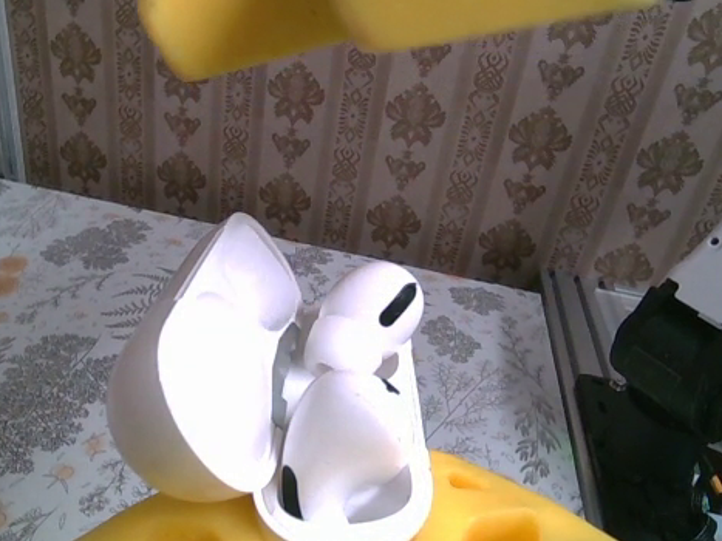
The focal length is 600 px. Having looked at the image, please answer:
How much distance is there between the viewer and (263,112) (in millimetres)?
717

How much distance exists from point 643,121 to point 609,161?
0.053 metres

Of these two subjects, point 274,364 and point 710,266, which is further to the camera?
point 710,266

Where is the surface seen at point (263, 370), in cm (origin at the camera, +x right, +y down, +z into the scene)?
(-1.4, 1.5, 8.7)

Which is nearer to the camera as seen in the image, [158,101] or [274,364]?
[274,364]

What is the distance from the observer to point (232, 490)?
73 millimetres

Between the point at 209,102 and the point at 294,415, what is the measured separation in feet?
2.292

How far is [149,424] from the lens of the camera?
7.0cm

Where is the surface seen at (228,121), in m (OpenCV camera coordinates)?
(-0.163, -0.183, 0.729)

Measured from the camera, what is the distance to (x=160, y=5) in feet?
0.341

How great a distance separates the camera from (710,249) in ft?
1.280

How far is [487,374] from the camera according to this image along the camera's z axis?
554 millimetres

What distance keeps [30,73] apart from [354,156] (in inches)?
17.02

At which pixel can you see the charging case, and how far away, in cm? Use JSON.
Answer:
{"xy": [351, 524], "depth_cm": 7.9}

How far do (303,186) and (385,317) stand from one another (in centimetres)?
67.1

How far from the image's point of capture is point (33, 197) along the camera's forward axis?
71.3 centimetres

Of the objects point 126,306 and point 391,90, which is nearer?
point 126,306

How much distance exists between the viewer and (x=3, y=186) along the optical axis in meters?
0.725
